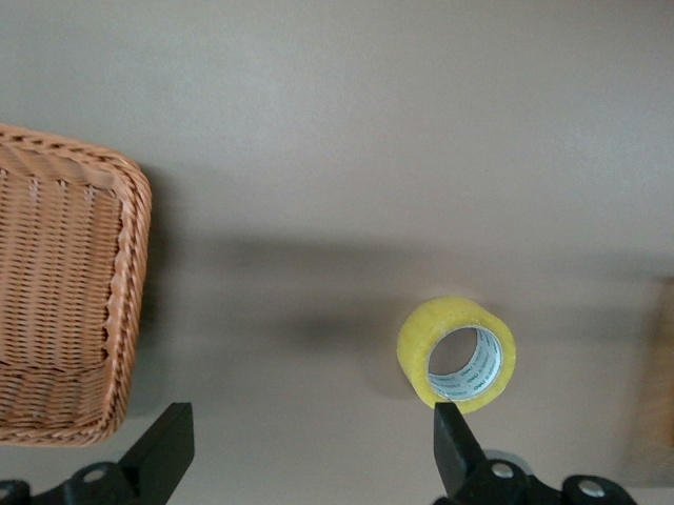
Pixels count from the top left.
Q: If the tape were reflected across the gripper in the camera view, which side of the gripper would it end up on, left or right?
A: Left.
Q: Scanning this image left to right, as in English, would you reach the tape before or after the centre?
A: After.
